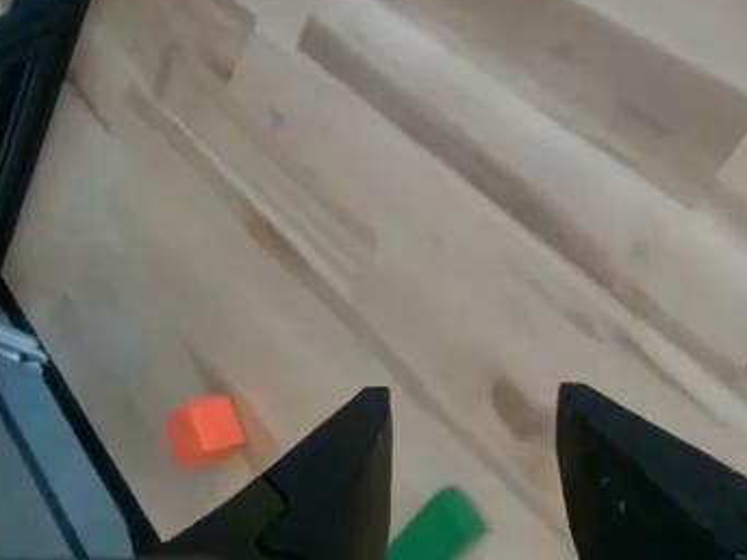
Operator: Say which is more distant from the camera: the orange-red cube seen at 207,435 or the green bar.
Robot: the orange-red cube
